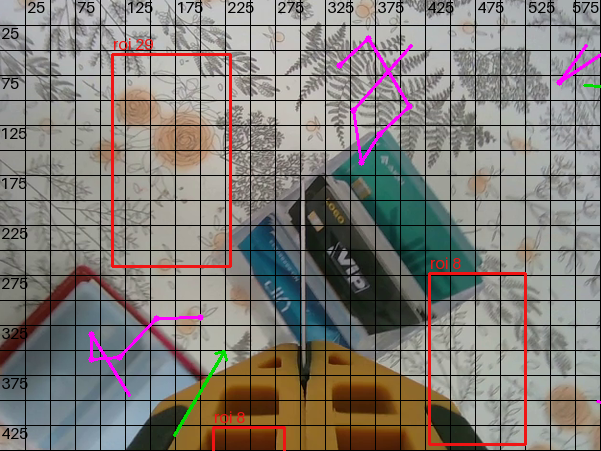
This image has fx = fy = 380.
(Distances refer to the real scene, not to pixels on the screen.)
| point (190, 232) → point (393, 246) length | 13.7 cm. |
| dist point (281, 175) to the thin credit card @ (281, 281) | 8.3 cm. |
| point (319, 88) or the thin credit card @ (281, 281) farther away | Point (319, 88). |
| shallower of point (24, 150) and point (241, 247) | Point (241, 247). |
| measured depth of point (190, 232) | 25.9 cm. |
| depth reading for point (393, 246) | 20.8 cm. |
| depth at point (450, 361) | 25.1 cm. |
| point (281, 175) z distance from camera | 26.6 cm. |
